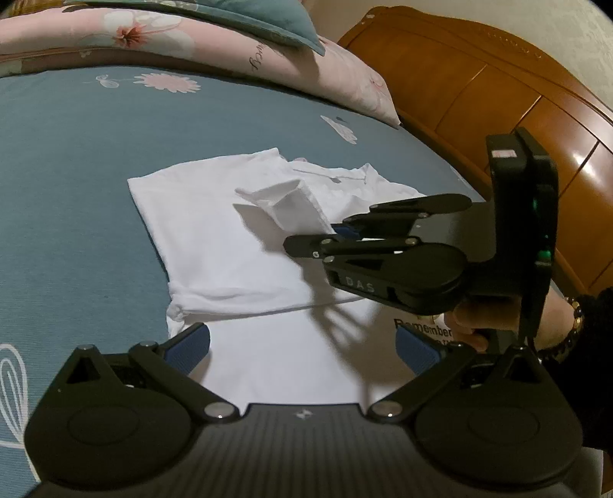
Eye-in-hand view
Question: For the log: distance between the bed near (77, 153) and the surface at (451, 262) in metres? A rough figure will do. Digits only.
Answer: 0.36

Question: Pick the nearer of the surface at (212, 135) and the surface at (456, 73).
Answer: surface at (212, 135)

Question: From where this photo was taken, how far away is the bed near (77, 153) in metres? A rough figure will do. Digits only.
Answer: 0.23

Question: Distance from camera to the surface at (171, 117) minus distance to the surface at (510, 287): what is it in metres? A rough figure will do. Digits only.
Answer: 0.23

Question: In this picture, how far from the camera is the surface at (451, 262) in metres? A rough figure will do. Digits only.
Answer: 0.14

Question: Let me know the depth of the surface at (135, 144). [metres] A rough figure will do. Digits only.
Answer: 0.28

